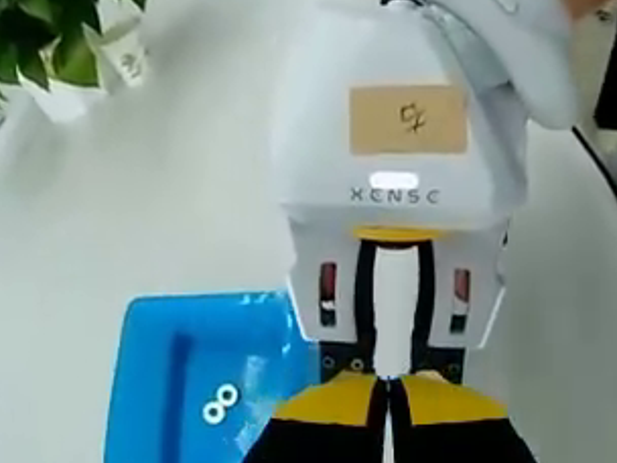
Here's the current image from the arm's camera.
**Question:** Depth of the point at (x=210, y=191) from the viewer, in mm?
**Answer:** 393

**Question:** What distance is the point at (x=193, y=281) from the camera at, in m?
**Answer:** 0.339

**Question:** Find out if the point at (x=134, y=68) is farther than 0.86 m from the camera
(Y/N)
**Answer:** N

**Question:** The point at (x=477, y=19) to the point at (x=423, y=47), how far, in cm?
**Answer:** 1.4

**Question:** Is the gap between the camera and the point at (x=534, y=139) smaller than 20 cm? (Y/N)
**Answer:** N

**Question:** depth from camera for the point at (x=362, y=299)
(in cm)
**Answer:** 17.0

